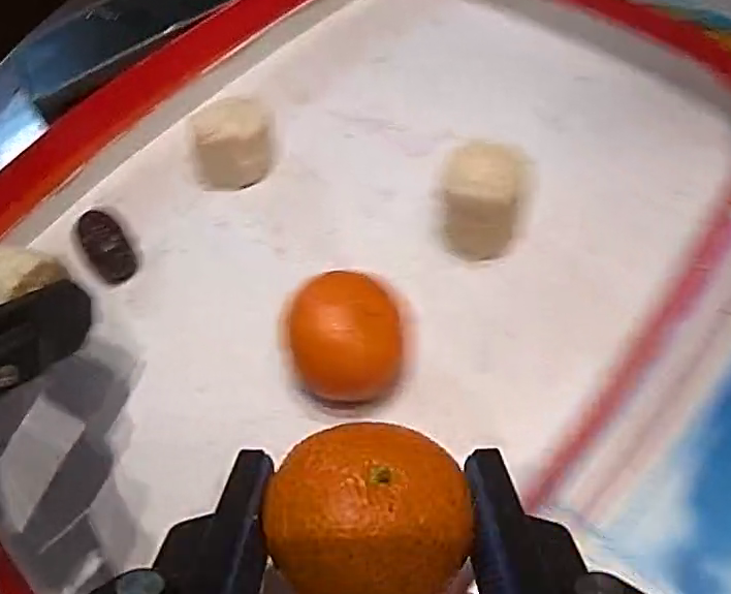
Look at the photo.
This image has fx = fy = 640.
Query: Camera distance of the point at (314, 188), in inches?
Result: 8.6 inches
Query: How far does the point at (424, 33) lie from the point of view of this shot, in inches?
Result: 10.5 inches
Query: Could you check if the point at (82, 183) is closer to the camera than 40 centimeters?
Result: Yes
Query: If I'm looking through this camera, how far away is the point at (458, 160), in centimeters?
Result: 18.1 centimeters
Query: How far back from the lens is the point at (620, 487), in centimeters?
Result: 15.4 centimeters
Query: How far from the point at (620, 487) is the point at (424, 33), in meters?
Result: 0.206 meters
